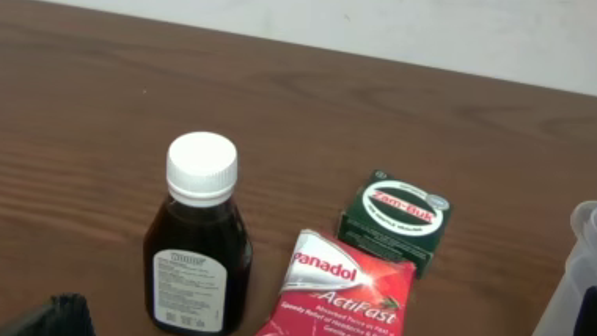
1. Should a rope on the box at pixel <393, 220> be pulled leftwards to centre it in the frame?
Yes
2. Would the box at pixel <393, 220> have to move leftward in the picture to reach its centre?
Yes
